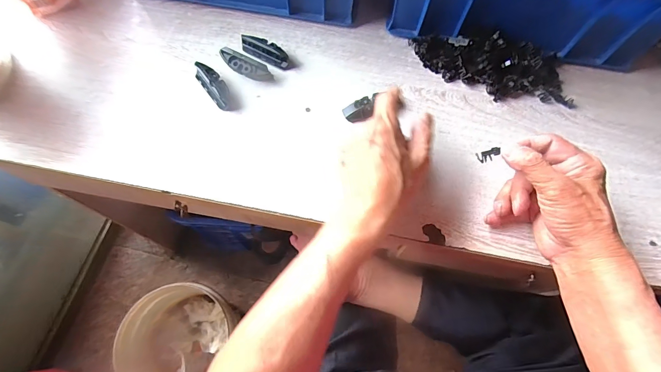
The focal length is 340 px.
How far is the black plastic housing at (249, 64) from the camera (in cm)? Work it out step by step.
Opposite edges: (219, 54), (273, 78)
True size ≈ 7.4 cm
Size in the image = √((273 - 219)² + (78 - 54)²) = 59 px
Depth = focal length · true size / size in the image = 340 · 7.4 / 59 = 42.6 cm
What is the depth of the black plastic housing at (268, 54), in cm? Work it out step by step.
Opposite edges: (241, 39), (290, 62)
True size ≈ 7.0 cm
Size in the image = √((290 - 241)² + (62 - 39)²) = 54 px
Depth = focal length · true size / size in the image = 340 · 7.0 / 54 = 44.1 cm
